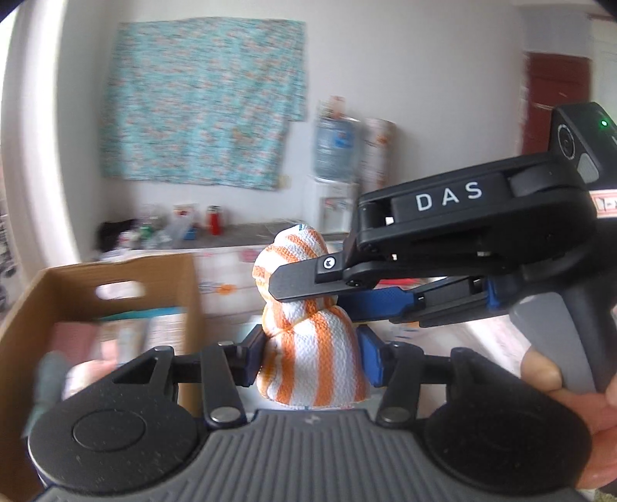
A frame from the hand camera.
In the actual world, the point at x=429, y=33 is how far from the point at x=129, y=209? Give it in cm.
250.0 cm.
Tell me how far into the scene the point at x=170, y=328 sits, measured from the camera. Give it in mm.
394 mm.
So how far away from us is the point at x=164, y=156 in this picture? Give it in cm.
152.6 cm.
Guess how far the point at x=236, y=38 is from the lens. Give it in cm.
129.7 cm.
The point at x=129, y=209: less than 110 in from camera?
Yes.
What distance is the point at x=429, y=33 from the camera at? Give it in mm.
1521 mm.
